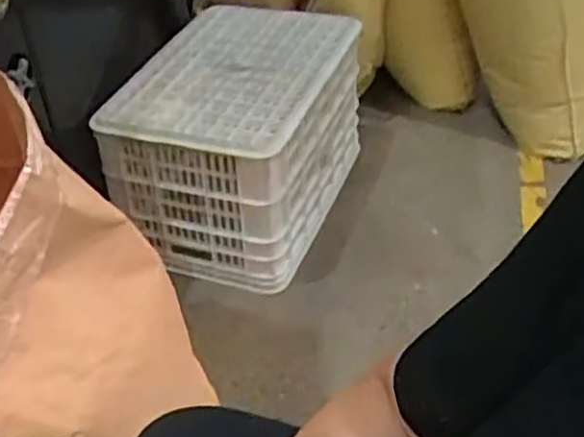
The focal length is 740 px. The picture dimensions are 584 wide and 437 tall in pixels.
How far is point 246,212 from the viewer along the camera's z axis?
1251 mm

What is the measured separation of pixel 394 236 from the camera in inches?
56.36

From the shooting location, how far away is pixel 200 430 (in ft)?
1.92

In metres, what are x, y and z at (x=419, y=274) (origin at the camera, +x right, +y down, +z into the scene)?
(0.229, 0.101, 1.368)

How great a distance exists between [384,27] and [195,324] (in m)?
0.85

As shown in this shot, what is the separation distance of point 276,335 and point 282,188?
245 mm

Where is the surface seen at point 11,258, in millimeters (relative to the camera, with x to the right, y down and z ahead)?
(-234, 33, 601)

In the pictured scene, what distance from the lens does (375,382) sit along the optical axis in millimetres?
426

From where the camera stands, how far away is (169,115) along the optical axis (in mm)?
1197

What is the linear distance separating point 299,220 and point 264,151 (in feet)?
0.73

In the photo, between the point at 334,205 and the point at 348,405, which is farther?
the point at 334,205

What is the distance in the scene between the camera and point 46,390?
0.64 m

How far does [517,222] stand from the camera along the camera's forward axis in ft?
4.70

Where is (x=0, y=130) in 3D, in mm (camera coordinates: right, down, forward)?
(-304, -93, 755)

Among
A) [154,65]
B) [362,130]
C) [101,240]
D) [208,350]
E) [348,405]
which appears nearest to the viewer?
[348,405]

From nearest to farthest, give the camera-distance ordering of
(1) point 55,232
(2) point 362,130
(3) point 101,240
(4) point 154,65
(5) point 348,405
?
(5) point 348,405
(1) point 55,232
(3) point 101,240
(4) point 154,65
(2) point 362,130

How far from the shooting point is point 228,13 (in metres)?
1.45

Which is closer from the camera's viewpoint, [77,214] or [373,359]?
[77,214]

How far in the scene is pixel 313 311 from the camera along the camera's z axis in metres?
1.30

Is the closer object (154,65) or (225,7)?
(154,65)

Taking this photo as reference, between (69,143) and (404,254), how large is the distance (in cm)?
63.6

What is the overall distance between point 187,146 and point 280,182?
0.17 m

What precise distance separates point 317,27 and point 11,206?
3.064 ft
